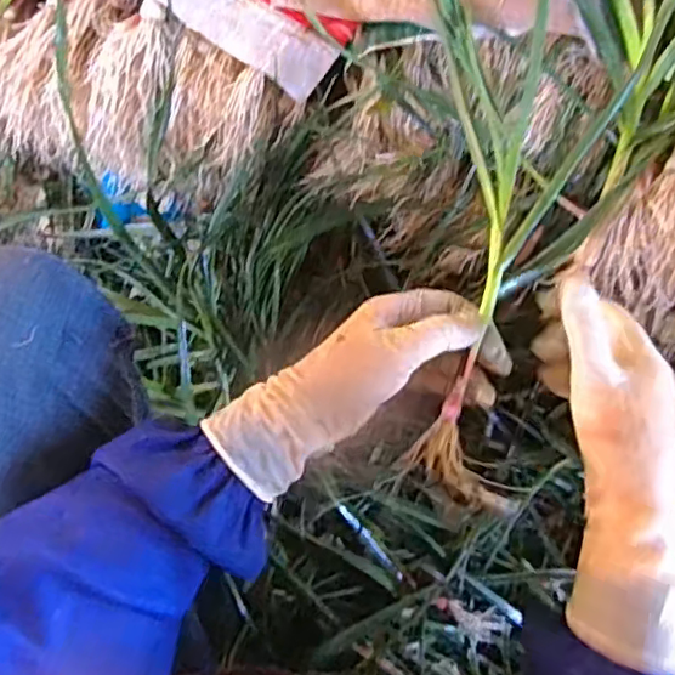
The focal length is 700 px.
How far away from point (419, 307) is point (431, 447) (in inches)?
3.35

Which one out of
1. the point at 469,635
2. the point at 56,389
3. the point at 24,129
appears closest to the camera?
the point at 56,389

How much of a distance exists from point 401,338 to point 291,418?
76 mm

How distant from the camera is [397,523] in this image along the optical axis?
0.705m

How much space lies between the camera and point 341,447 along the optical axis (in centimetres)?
70.1

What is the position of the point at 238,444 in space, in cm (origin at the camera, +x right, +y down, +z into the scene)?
(-5.5, 5.6, 39.8)

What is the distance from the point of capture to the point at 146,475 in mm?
395

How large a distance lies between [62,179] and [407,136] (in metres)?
0.410

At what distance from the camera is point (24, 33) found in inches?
22.47

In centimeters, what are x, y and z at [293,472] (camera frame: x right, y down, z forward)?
(-2.6, 7.5, 42.2)

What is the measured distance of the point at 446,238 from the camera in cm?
61.6

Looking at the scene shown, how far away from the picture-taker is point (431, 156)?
1.900 feet

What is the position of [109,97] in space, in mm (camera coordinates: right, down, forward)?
(-196, -207, 573)

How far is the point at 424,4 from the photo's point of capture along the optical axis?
51.2 cm

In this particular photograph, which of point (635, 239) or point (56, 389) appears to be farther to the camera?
point (635, 239)

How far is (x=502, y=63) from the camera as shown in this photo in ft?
1.734

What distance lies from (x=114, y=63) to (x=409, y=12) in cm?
24.8

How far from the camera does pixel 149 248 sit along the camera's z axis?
0.739 metres

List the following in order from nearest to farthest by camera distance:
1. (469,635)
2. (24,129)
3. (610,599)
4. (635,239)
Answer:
(610,599) → (635,239) → (24,129) → (469,635)

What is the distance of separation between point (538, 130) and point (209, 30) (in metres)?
0.282

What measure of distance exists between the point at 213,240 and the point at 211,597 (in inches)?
12.43

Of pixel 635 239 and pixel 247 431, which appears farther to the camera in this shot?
pixel 635 239

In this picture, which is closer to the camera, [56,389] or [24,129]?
[56,389]
